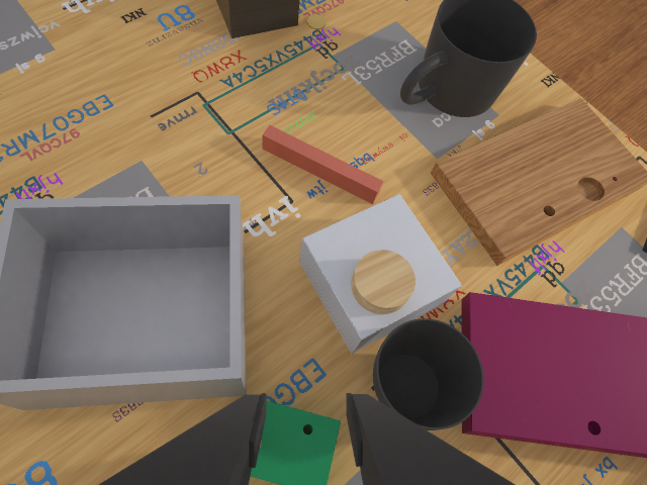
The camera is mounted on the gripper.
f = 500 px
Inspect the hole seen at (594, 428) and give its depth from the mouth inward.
1 cm
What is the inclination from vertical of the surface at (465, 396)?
9°
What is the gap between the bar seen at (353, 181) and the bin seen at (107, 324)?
8 cm
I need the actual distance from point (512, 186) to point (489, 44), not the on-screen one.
15 cm
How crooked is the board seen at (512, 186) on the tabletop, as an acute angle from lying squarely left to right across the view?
29°
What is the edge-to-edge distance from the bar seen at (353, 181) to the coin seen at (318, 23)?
14 cm
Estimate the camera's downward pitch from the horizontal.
65°
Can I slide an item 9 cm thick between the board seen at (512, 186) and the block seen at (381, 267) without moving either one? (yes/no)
no
